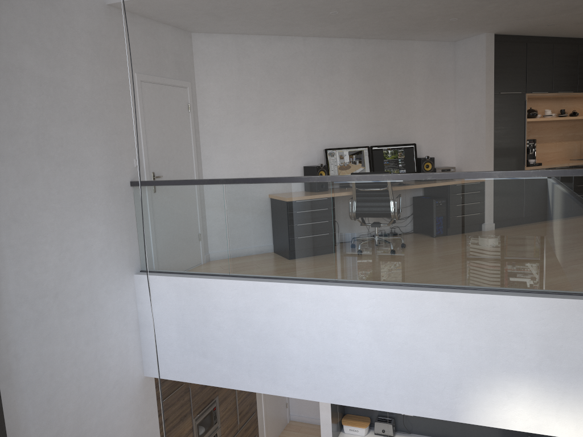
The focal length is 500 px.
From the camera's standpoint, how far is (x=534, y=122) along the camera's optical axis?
810 centimetres

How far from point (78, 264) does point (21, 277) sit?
1.82ft

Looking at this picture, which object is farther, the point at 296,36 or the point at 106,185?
the point at 296,36

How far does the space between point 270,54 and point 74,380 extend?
4.23 m

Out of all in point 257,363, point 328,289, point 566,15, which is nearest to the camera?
point 328,289

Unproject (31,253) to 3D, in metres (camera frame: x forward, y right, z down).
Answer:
(3.81, -1.97, 0.26)

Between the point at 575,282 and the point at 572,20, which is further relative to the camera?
the point at 572,20

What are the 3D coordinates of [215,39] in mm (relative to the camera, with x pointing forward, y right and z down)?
(5938, -894, -2106)

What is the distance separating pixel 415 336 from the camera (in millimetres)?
3969

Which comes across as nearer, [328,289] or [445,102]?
[328,289]

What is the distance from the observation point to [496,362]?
3.78 meters

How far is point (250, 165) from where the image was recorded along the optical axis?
6.29 m

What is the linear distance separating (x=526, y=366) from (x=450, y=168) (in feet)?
12.7

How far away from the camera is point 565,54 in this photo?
291 inches

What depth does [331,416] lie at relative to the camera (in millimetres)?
6397

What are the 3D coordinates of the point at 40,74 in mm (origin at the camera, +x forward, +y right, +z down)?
(3880, -1932, -1105)

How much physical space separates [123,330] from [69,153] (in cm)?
172

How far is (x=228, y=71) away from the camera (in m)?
6.04

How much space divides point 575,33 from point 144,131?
617cm

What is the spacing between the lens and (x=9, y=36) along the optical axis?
363cm

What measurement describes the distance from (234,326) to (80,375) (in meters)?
1.35

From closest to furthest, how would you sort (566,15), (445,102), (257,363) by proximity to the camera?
(257,363), (566,15), (445,102)

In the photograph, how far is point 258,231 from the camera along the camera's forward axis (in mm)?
4450
